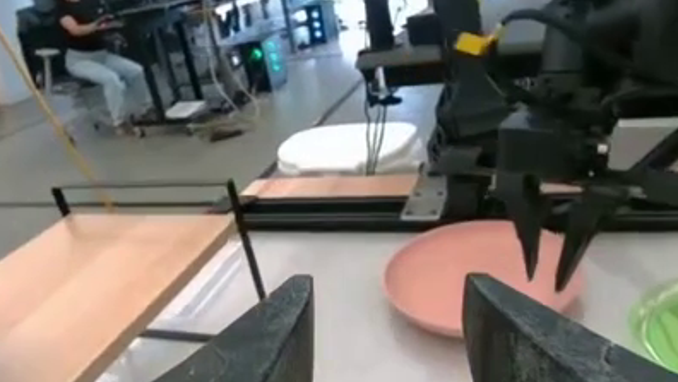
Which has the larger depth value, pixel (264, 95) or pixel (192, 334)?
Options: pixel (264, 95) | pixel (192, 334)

pixel (264, 95)

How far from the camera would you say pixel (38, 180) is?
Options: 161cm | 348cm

348cm

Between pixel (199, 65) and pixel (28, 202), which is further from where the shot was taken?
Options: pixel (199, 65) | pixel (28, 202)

pixel (199, 65)

